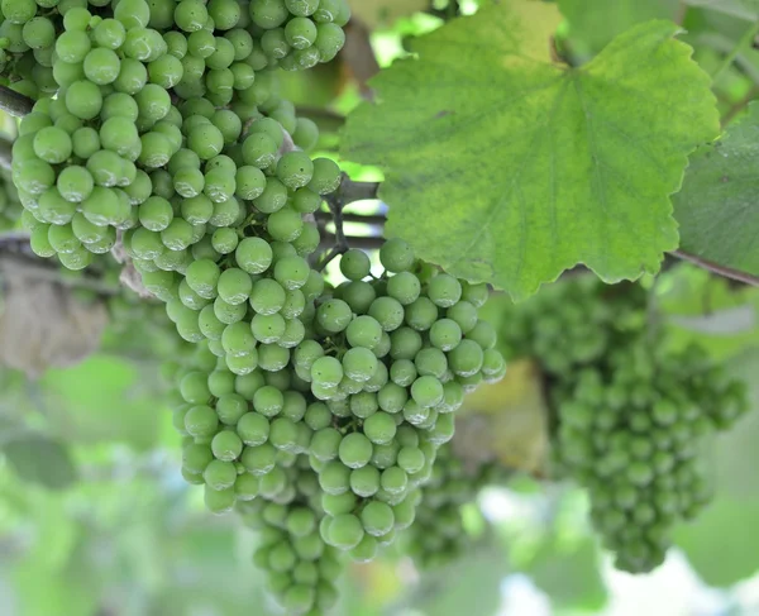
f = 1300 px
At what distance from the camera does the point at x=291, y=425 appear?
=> 50.8 cm.
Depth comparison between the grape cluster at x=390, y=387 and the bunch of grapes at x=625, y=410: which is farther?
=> The bunch of grapes.
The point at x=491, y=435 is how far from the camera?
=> 75.0 cm.
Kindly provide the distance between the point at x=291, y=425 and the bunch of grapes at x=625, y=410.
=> 24.5 cm.
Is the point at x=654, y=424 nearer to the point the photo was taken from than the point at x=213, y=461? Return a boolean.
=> False
